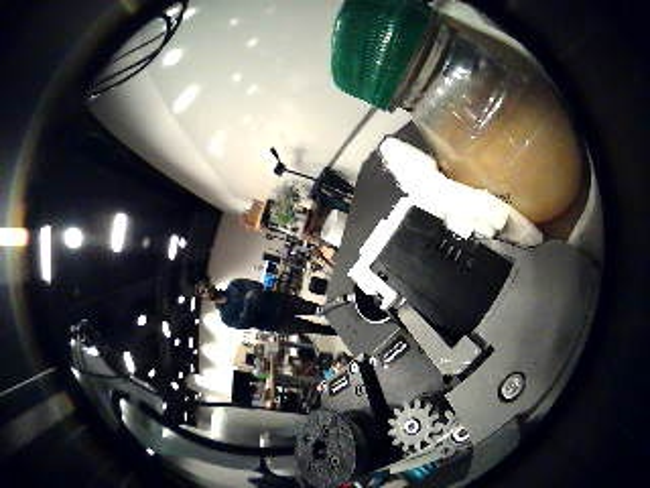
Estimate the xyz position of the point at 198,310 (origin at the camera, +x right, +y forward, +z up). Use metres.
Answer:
(-4.935, 4.734, -2.720)

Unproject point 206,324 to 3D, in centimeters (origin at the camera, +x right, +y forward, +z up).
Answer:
(-471.9, 482.4, -335.2)

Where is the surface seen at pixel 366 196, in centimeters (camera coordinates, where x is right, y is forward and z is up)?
(19.7, 69.6, 20.6)

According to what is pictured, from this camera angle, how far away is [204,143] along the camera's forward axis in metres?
1.052

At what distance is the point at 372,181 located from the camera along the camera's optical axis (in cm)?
67.8

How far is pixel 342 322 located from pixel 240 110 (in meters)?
1.212

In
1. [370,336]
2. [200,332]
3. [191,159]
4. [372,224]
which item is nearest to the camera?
[370,336]

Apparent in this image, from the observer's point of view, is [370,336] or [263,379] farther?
[263,379]

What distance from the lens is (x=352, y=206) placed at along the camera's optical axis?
0.819 m

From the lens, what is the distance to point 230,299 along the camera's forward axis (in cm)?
123.6

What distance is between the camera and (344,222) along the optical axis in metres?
1.244

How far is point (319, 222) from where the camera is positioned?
1.533 metres

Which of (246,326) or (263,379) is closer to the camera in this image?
(246,326)

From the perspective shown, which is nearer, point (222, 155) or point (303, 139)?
point (303, 139)

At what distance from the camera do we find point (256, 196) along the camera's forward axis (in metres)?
2.389

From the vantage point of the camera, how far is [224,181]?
2050 mm

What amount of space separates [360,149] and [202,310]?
287.92 inches

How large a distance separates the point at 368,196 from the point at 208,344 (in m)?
7.662

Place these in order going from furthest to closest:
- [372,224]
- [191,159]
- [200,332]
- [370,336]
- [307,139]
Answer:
[200,332], [191,159], [307,139], [372,224], [370,336]

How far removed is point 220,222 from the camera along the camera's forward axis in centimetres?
549.3

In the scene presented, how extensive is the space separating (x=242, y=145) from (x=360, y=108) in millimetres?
967

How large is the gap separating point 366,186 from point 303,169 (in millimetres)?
713

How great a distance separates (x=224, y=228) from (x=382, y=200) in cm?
648.5
